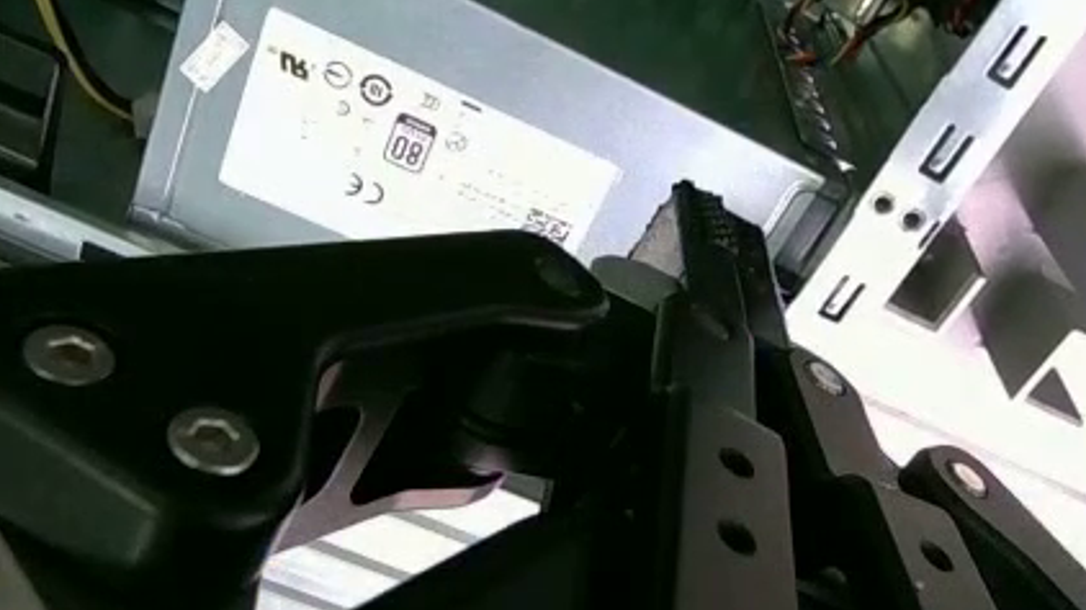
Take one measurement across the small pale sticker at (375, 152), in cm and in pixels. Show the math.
Real size ≈ 7.7 cm
Edge pixels: (246, 94), (581, 246)
Apparent size = sqrt((581 - 246)^2 + (246 - 94)^2) = 368 px
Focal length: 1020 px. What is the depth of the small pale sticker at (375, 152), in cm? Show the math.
Distance = focal length * real size / apparent size = 1020 * 7.7 / 368 = 21.3 cm
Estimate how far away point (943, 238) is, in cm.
37.7
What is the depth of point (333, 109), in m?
0.213
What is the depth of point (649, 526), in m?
0.083
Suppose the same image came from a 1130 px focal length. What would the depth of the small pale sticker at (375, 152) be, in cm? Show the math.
Distance = focal length * real size / apparent size = 1130 * 7.7 / 368 = 23.6 cm
